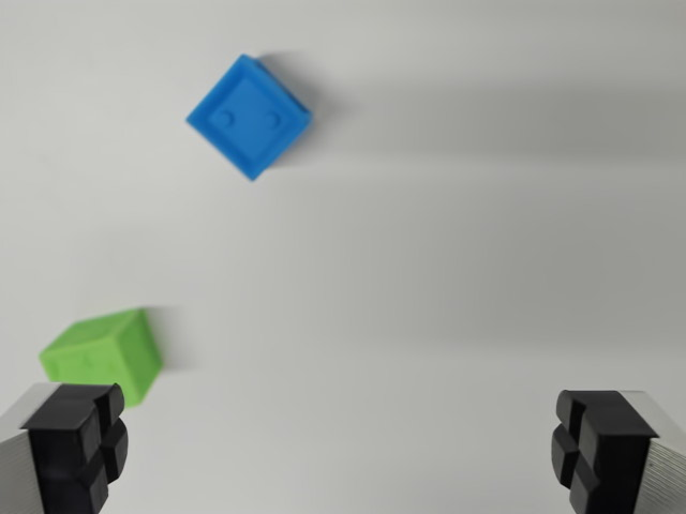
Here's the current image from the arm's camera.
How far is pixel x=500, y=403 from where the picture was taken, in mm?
444 mm
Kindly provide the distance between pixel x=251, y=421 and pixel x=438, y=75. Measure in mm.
304 mm
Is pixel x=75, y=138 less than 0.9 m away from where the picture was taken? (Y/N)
Y
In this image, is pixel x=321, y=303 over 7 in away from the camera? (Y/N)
Y
